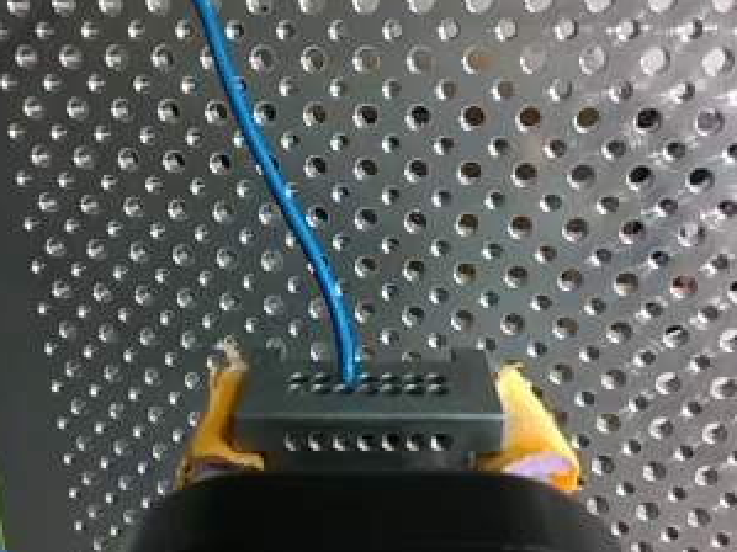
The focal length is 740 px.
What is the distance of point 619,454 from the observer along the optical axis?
308mm

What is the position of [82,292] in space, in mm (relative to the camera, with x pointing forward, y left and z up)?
(333, 129, -7)

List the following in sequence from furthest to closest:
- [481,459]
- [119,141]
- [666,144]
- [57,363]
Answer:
1. [57,363]
2. [119,141]
3. [666,144]
4. [481,459]

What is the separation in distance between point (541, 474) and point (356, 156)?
0.629 ft

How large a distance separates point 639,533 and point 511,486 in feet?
0.887

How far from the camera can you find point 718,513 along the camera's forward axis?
308mm

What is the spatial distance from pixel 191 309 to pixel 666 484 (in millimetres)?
214

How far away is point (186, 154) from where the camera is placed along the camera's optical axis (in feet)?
0.989

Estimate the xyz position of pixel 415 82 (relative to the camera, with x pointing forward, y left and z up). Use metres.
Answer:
(0.275, -0.017, 0.071)

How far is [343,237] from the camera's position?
12.01 inches

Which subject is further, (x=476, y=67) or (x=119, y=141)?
(x=119, y=141)

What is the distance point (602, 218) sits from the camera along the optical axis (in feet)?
0.912

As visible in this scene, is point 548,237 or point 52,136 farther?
point 52,136

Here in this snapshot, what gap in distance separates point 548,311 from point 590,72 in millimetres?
91

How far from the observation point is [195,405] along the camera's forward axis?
341 millimetres

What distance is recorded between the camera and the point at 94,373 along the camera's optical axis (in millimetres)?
347

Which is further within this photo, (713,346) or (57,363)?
(57,363)

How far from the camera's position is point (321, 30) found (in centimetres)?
27.6

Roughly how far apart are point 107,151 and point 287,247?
85 millimetres

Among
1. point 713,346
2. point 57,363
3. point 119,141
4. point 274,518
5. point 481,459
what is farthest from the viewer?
point 57,363

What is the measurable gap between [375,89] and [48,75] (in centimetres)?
13.6

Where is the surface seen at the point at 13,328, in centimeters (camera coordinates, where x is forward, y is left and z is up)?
(34.8, 16.7, -2.5)

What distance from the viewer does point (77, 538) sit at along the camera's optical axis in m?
0.385
